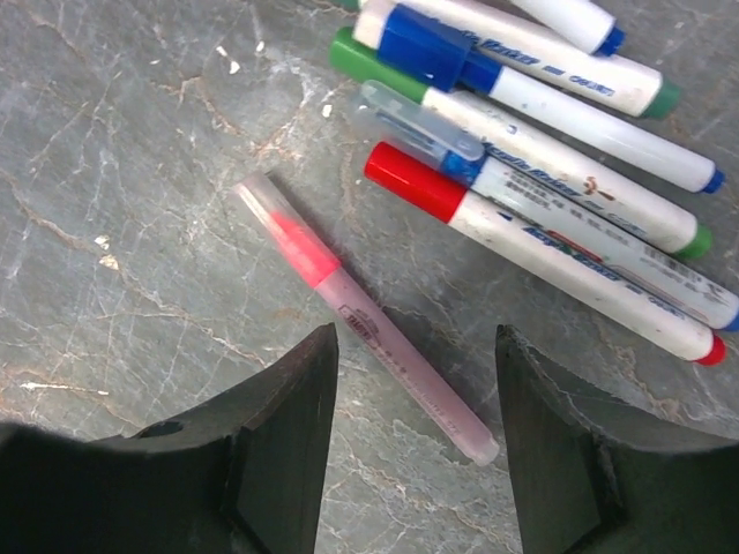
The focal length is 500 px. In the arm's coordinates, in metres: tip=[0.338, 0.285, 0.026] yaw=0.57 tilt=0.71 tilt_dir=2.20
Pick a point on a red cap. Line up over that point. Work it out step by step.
Red cap: at (393, 167)
Where the gripper would land: (420, 321)
Gap right in the picture ≈ -0.007 m
Gap up in the picture ≈ 0.048 m
Picture right, in the arm's axes = (cos(yaw), sin(yaw)) = (cos(0.57), sin(0.57)) = (0.842, 0.540)
Picture up, in the arm's axes = (-sin(yaw), cos(yaw)) = (-0.540, 0.842)
Move = gap right × picture right + gap up × picture up = -0.007 × (0.842, 0.540) + 0.048 × (-0.540, 0.842) = (-0.032, 0.037) m
New position = tip + move = (0.338, 0.285) + (-0.032, 0.037) = (0.306, 0.322) m
Length of the move = √((-0.032)² + 0.037²) = 0.049 m
Lined up to begin with (within 0.02 m)? 0.049 ≥ 0.02, so no
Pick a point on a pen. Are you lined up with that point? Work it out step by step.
Pen: at (456, 207)
Where the gripper would land: (420, 321)
Gap right in the picture ≈ 0.011 m
Gap up in the picture ≈ 0.037 m
Picture right, in the arm's axes = (cos(yaw), sin(yaw)) = (cos(0.57), sin(0.57)) = (0.842, 0.540)
Picture up, in the arm's axes = (-sin(yaw), cos(yaw)) = (-0.540, 0.842)
Move = gap right × picture right + gap up × picture up = 0.011 × (0.842, 0.540) + 0.037 × (-0.540, 0.842) = (-0.011, 0.037) m
New position = tip + move = (0.338, 0.285) + (-0.011, 0.037) = (0.327, 0.322) m
Length of the move = √((-0.011)² + 0.037²) = 0.039 m
Lined up (within 0.02 m)? 0.039 ≥ 0.02, so no
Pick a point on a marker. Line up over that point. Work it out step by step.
Marker: at (311, 259)
Where the gripper would land: (420, 321)
Gap right in the picture ≈ -0.034 m
Gap up in the picture ≈ 0.021 m
Picture right, in the arm's axes = (cos(yaw), sin(yaw)) = (cos(0.57), sin(0.57)) = (0.842, 0.540)
Picture up, in the arm's axes = (-sin(yaw), cos(yaw)) = (-0.540, 0.842)
Move = gap right × picture right + gap up × picture up = -0.034 × (0.842, 0.540) + 0.021 × (-0.540, 0.842) = (-0.040, -0.001) m
New position = tip + move = (0.338, 0.285) + (-0.040, -0.001) = (0.298, 0.284) m
Length of the move = √((-0.040)² + (-0.001)²) = 0.040 m
Lined up to begin with (within 0.02 m)? 0.040 ≥ 0.02, so no
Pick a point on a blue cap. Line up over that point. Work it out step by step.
Blue cap: at (426, 49)
Where the gripper would land: (420, 321)
Gap right in the picture ≈ 0.003 m
Gap up in the picture ≈ 0.079 m
Picture right, in the arm's axes = (cos(yaw), sin(yaw)) = (cos(0.57), sin(0.57)) = (0.842, 0.540)
Picture up, in the arm's axes = (-sin(yaw), cos(yaw)) = (-0.540, 0.842)
Move = gap right × picture right + gap up × picture up = 0.003 × (0.842, 0.540) + 0.079 × (-0.540, 0.842) = (-0.040, 0.068) m
New position = tip + move = (0.338, 0.285) + (-0.040, 0.068) = (0.298, 0.353) m
Length of the move = √((-0.040)² + 0.068²) = 0.079 m
Lined up to begin with (within 0.02 m)? 0.079 ≥ 0.02, so no
